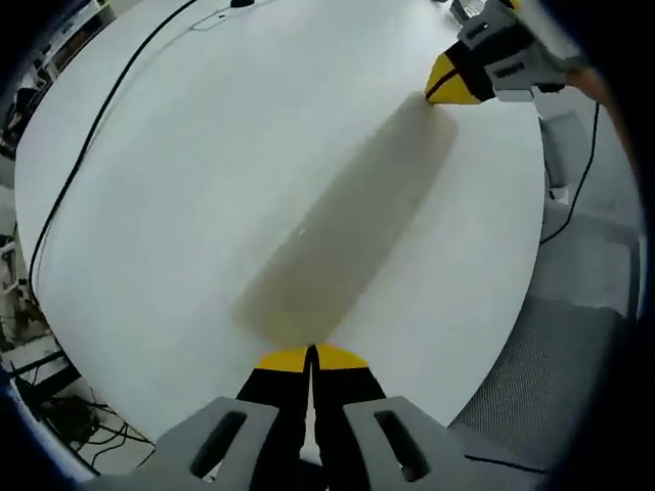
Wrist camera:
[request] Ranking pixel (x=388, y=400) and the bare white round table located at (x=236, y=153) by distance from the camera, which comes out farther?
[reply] the bare white round table located at (x=236, y=153)
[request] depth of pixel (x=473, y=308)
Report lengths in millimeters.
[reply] approx. 172 millimeters
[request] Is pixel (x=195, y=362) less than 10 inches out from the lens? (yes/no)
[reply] yes
